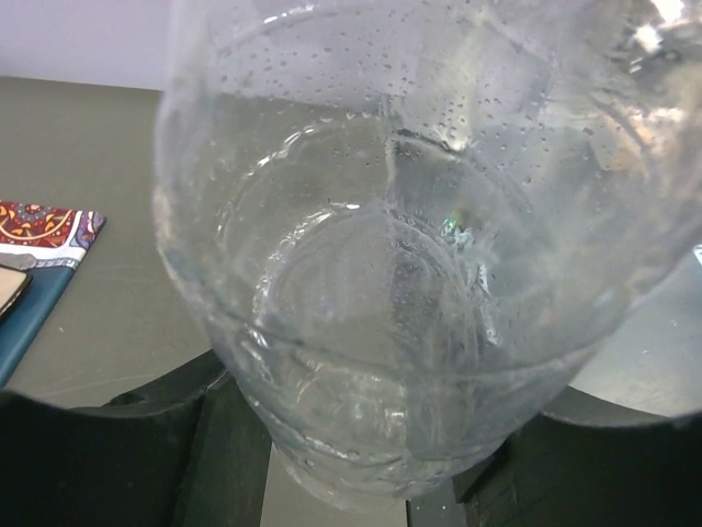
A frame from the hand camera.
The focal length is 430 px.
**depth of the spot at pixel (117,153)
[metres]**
around 0.65 metres

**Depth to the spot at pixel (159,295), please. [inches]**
around 20 inches

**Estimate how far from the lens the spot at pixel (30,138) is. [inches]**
around 25 inches

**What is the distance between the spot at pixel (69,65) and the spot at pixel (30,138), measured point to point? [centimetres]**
around 19 centimetres

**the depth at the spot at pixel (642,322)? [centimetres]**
around 55 centimetres

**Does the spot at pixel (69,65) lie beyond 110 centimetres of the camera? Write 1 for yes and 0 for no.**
0

